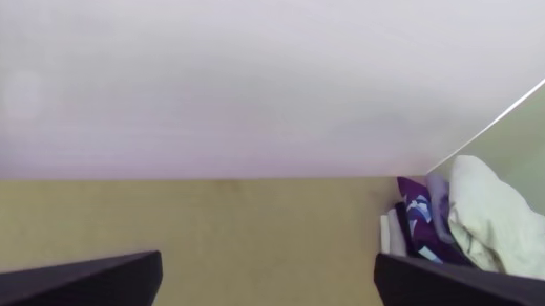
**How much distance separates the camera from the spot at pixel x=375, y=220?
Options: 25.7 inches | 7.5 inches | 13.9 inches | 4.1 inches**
25.7 inches

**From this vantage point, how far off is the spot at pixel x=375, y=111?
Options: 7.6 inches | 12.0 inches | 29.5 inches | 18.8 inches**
29.5 inches

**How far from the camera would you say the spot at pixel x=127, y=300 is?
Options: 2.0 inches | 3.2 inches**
3.2 inches

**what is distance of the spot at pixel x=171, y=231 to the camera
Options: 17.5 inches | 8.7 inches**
17.5 inches

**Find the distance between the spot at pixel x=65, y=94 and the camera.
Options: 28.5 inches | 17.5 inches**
17.5 inches

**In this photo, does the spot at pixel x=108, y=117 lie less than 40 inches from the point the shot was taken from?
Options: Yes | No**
Yes

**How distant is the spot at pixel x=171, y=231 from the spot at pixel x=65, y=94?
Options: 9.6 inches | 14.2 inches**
9.6 inches

